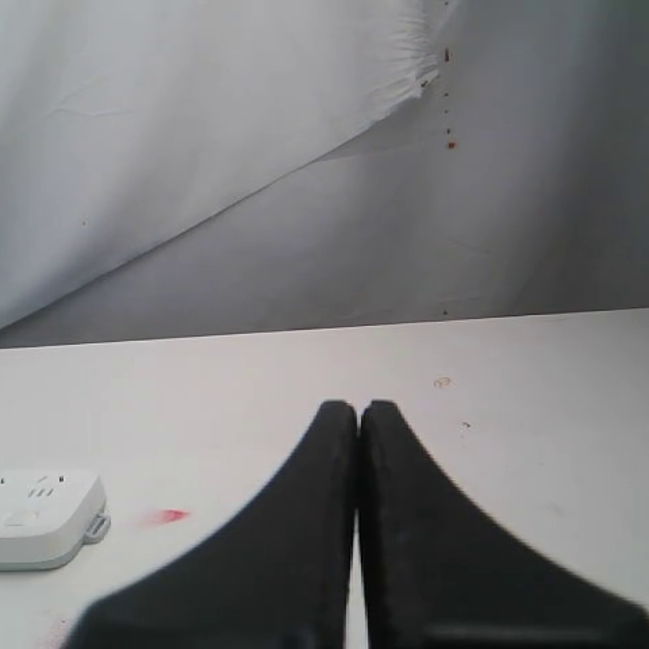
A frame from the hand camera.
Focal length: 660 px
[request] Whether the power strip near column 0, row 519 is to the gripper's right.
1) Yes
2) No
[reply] 2
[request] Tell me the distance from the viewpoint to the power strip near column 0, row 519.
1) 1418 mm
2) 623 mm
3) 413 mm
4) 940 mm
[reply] 3
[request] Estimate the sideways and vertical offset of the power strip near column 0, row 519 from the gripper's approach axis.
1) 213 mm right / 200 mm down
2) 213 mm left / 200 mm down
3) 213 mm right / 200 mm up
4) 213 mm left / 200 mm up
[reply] 2
